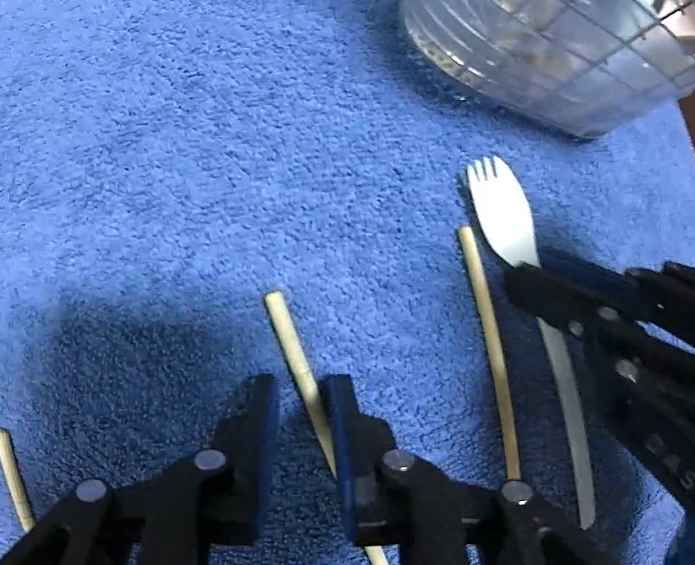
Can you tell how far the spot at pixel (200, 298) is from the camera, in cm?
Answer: 11.8
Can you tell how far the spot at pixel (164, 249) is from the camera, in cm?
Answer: 11.7
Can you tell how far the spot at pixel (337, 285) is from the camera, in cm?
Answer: 13.1
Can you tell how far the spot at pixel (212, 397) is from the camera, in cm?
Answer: 11.4
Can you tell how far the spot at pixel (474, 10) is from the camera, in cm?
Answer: 11.6
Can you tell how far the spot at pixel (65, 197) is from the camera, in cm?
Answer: 10.8
